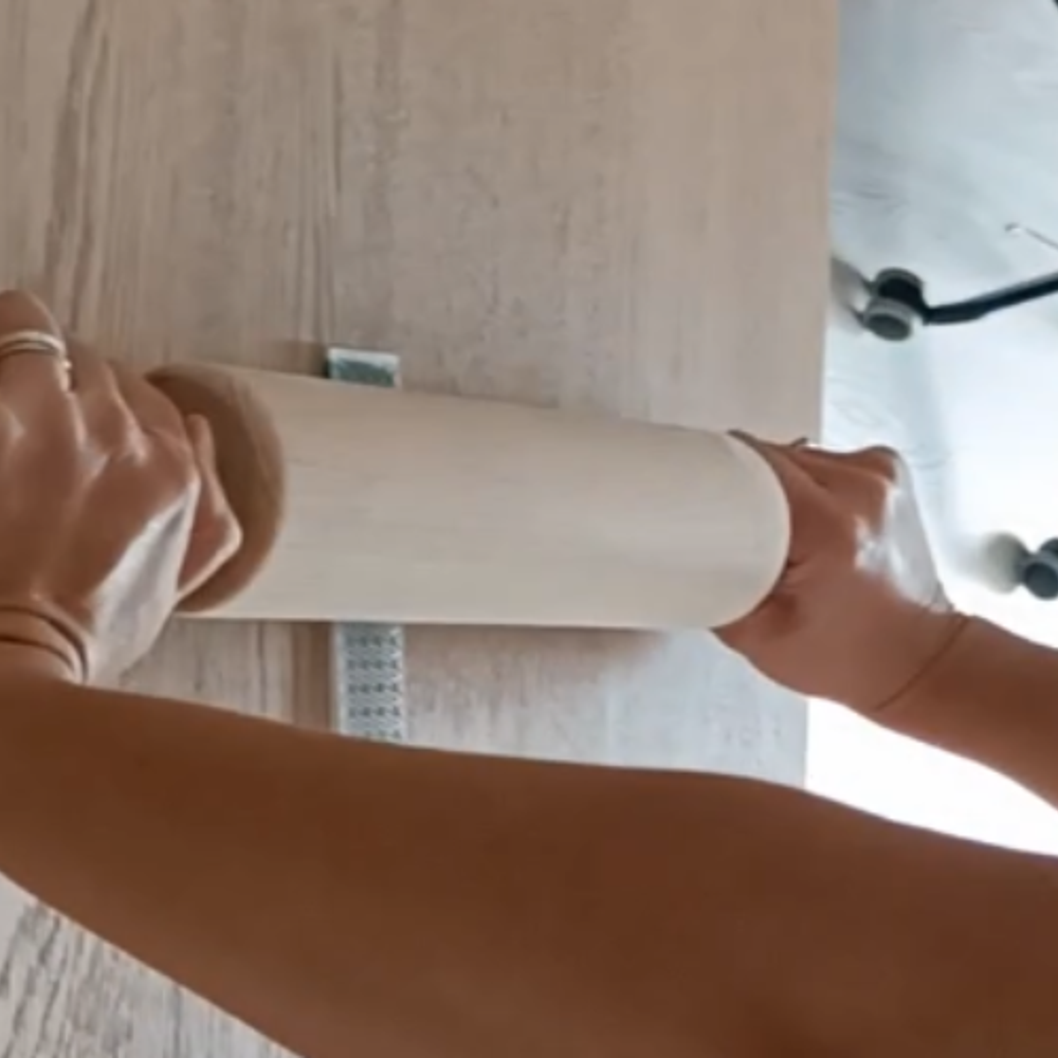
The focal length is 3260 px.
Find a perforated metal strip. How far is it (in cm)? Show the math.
Pixel: (367, 642)
Opposite edges: (358, 350), (371, 739)
Span in the image = √((371 - 358)² + (739 - 350)²) = 389 px
True span ≈ 15.8 cm
Distance from the camera = focal length · true span / span in the image = 3260 · 15.8 / 389 = 132.4 cm
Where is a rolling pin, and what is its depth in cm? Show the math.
Pixel: (475, 511)
Opposite edges: (221, 472), (786, 542)
Span in the image = √((786 - 221)² + (542 - 472)²) = 569 px
True span ≈ 21.9 cm
Distance from the camera = focal length · true span / span in the image = 3260 · 21.9 / 569 = 125.5 cm
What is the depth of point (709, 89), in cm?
150.4
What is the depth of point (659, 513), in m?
1.316
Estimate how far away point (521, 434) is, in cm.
127.3
